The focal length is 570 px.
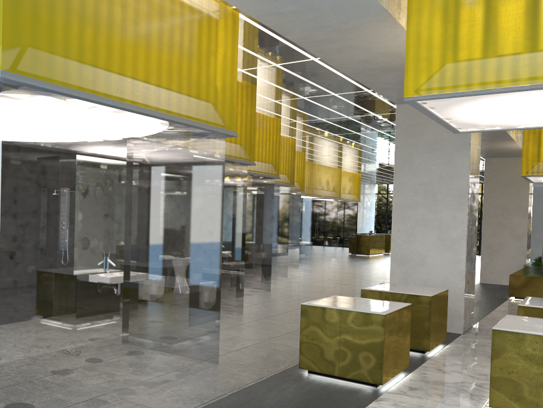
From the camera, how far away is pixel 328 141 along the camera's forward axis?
2626 centimetres

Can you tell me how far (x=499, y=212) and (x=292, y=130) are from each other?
1020 cm

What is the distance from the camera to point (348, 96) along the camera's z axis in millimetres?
16725

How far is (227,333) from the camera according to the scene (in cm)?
1237

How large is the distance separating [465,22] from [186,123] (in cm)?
375

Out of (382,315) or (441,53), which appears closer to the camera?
(441,53)

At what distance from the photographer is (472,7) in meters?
8.09

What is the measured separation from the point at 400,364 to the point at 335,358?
48.1 inches

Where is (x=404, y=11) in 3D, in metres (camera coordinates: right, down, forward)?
(1.88, -2.82, 9.29)

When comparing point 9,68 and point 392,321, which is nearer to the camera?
point 9,68

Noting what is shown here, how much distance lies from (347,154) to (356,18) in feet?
74.5

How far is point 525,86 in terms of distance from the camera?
783cm

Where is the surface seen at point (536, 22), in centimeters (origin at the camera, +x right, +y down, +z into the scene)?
(301, -212, 780)

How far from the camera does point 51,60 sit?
605 centimetres

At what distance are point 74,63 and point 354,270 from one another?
999 inches

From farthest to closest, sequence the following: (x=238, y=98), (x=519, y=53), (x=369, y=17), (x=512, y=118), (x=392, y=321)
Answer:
1. (x=238, y=98)
2. (x=512, y=118)
3. (x=392, y=321)
4. (x=369, y=17)
5. (x=519, y=53)

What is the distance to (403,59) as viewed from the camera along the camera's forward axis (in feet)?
36.2

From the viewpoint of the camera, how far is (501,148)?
2411 cm

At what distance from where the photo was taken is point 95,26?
670 centimetres

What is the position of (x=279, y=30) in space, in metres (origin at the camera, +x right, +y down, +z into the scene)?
(0.10, -2.63, 9.11)

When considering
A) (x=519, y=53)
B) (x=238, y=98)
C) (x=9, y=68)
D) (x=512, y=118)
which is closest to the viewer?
(x=9, y=68)

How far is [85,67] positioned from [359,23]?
13.9 ft
